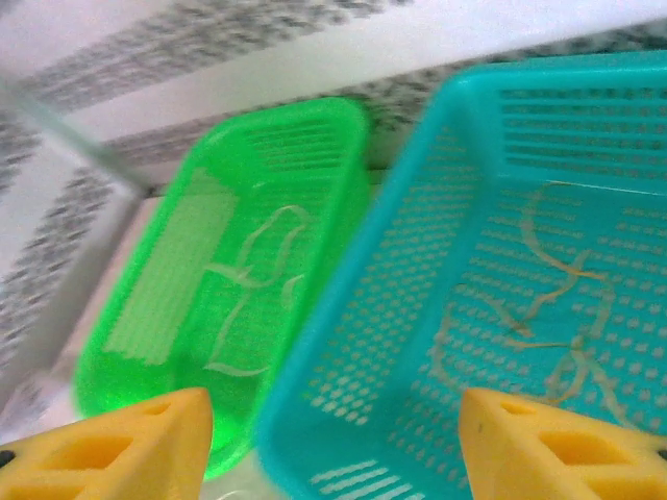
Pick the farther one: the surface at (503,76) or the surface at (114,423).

The surface at (503,76) is more distant.

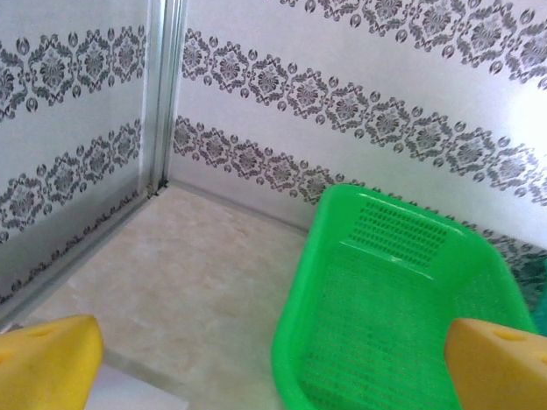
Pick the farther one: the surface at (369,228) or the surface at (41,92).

The surface at (369,228) is more distant.

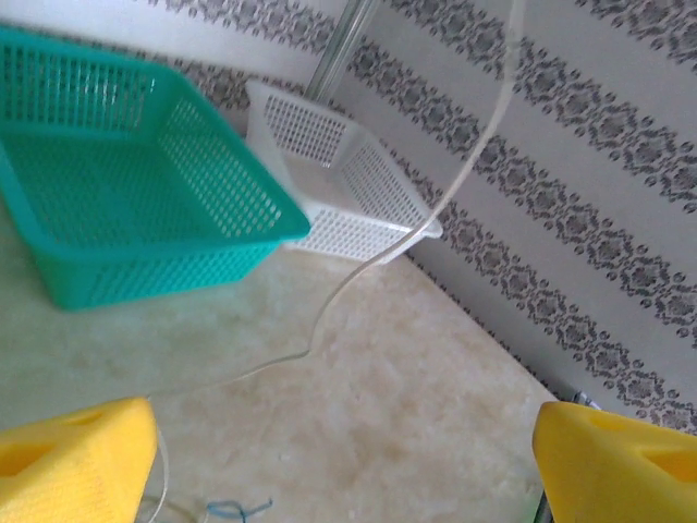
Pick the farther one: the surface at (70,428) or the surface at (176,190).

The surface at (176,190) is more distant.

